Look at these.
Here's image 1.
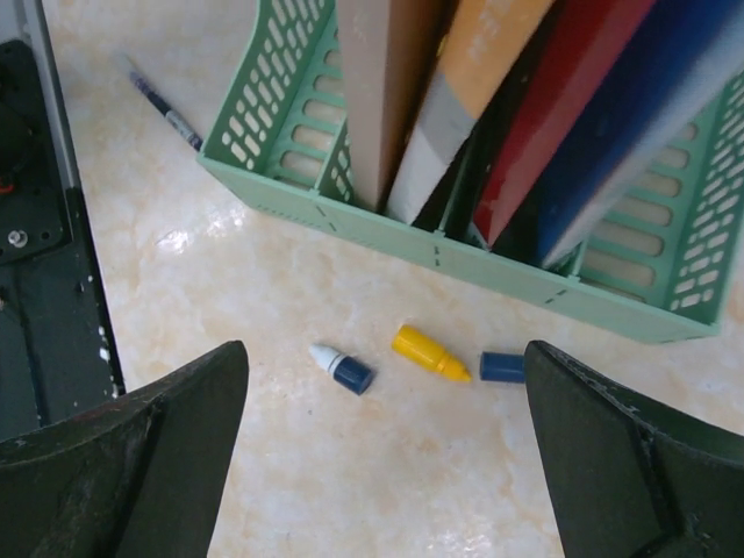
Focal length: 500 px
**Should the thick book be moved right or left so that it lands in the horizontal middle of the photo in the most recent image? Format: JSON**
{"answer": "left"}

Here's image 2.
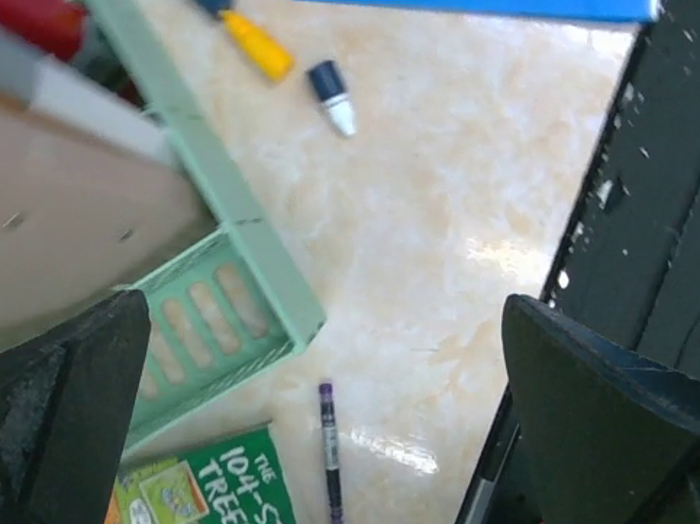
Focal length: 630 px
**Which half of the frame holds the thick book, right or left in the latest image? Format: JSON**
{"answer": "left"}

